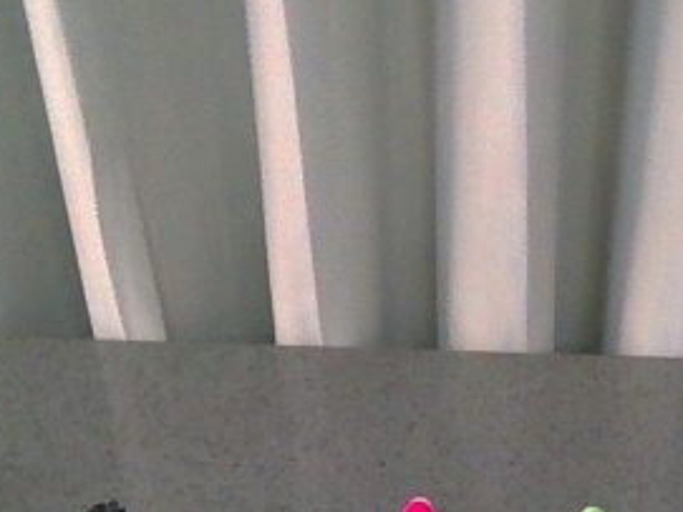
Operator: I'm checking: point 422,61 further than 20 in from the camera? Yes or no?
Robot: Yes
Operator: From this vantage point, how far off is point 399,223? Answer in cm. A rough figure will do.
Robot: 66 cm
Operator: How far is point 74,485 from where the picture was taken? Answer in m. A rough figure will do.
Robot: 0.55 m
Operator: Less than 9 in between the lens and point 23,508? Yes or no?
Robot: No
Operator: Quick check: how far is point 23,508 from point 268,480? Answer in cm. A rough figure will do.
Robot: 13 cm
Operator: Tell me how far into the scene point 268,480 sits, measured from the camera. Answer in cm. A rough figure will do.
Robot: 54 cm
